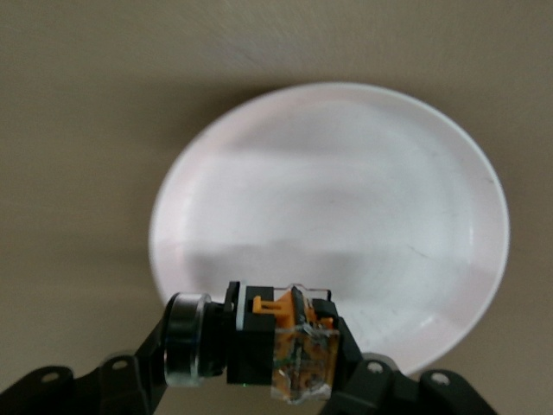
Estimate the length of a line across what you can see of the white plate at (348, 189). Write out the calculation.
Actual size: about 17.2 cm
Edge pixels: (173, 164), (504, 263)
Size in pixels = sqrt((504 - 173)^2 + (263 - 164)^2) = 345 px
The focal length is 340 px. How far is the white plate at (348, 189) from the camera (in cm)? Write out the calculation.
Distance from the camera = focal length * actual size / size in pixels = 340 * 17.2 / 345 = 17.0 cm
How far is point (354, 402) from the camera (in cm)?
8.9
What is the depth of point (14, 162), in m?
0.179
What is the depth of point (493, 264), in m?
0.172
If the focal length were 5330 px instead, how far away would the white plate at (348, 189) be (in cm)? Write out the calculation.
Distance from the camera = focal length * actual size / size in pixels = 5330 * 17.2 / 345 = 265.7 cm
